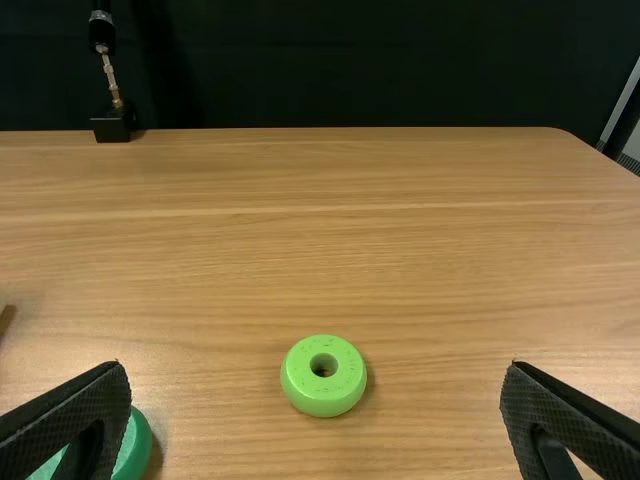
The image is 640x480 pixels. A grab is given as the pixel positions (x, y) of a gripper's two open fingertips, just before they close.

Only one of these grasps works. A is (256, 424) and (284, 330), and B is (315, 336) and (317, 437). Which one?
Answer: B

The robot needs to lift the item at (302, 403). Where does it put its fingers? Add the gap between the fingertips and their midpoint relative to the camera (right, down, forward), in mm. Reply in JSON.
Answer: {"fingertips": [[265, 376], [381, 386]], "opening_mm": 74, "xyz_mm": [6, 89, 248]}

